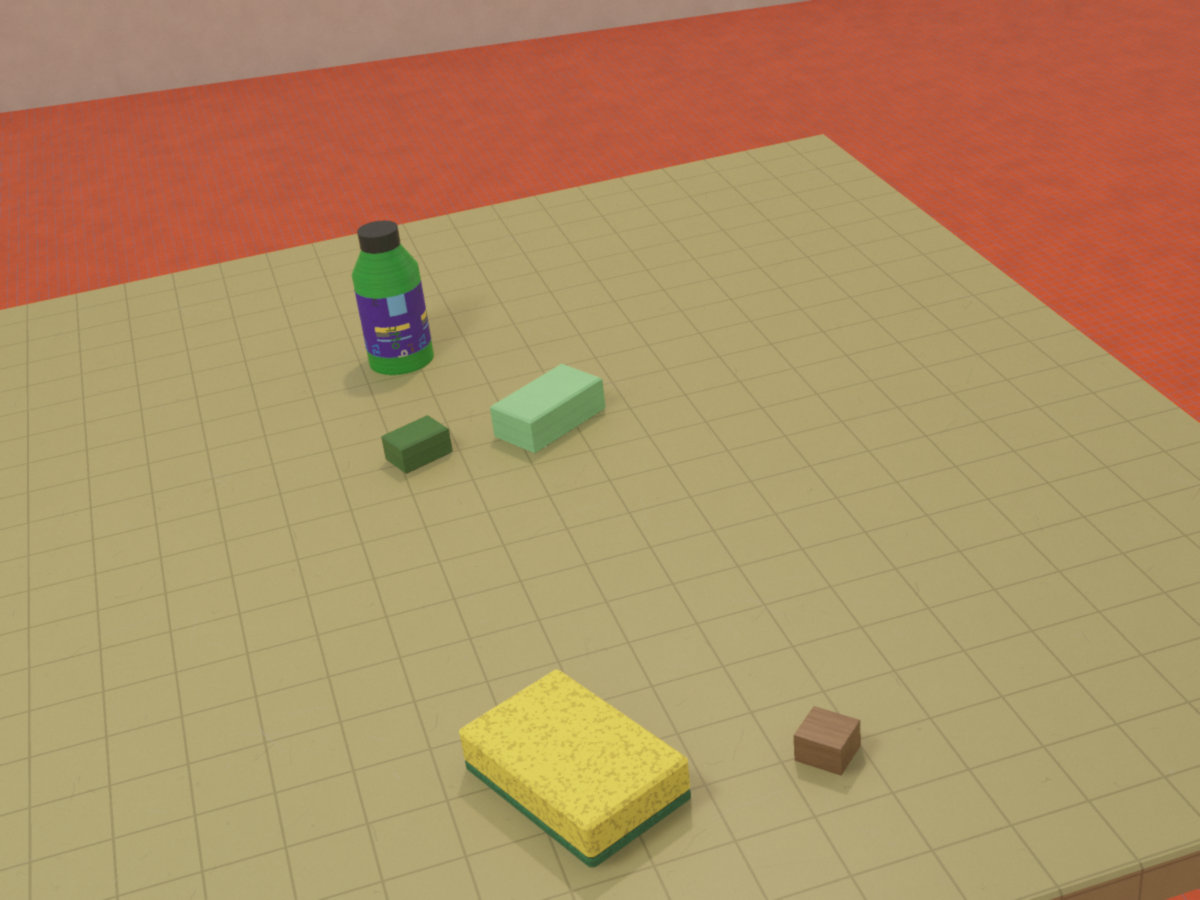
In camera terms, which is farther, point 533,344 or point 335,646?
point 533,344

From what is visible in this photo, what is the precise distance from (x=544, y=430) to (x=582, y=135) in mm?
2478

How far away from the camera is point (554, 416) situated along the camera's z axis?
1.096 m

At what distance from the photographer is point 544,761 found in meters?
0.795

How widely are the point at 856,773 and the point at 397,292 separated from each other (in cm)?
53.9

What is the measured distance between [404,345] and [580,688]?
0.433 meters

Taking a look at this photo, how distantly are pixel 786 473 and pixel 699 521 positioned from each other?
0.246 feet

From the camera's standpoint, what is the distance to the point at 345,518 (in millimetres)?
1050

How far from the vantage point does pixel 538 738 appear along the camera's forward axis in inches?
31.87

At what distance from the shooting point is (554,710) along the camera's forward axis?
0.827 m

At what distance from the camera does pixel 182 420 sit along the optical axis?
118.3cm

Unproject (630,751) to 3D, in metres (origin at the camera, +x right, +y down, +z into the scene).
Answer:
(0.015, 0.149, 0.795)

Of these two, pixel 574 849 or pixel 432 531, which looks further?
pixel 432 531

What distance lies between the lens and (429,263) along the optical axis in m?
1.375

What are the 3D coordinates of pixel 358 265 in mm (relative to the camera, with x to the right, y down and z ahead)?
(-177, -135, 1179)

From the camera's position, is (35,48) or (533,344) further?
(35,48)

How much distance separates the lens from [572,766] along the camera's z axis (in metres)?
0.790
